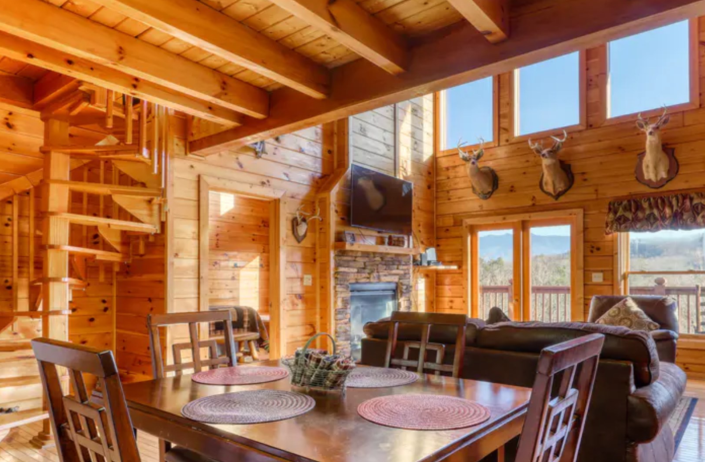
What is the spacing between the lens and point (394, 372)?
6.67ft

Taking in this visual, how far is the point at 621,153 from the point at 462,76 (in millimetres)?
4310

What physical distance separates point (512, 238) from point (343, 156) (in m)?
2.76

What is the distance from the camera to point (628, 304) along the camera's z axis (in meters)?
4.67

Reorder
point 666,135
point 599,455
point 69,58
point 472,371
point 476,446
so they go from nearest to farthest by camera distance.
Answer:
point 476,446 → point 599,455 → point 472,371 → point 69,58 → point 666,135

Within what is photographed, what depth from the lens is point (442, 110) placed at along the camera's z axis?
25.5 feet

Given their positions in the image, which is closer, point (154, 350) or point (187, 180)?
point (154, 350)

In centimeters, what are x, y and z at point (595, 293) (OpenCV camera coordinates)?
(307, 80, 597)

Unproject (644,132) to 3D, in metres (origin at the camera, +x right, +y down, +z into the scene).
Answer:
(3.47, -1.15, 5.74)

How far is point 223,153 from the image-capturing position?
15.7ft

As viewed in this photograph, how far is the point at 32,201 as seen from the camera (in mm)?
3835

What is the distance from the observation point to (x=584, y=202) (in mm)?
6157

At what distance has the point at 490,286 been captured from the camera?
704 cm

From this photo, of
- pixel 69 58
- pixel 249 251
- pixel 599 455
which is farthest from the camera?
pixel 249 251

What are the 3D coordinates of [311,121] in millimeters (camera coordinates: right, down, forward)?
(-268, -716, 3256)

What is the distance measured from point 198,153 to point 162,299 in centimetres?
133

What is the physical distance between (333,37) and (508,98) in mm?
5240

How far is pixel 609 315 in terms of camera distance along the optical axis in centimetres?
467

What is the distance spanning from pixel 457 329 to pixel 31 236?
3313 mm

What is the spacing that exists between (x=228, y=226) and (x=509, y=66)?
4.82 m

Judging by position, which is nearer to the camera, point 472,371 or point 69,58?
point 472,371

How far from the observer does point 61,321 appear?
3.53 m

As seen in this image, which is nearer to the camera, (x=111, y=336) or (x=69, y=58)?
(x=69, y=58)
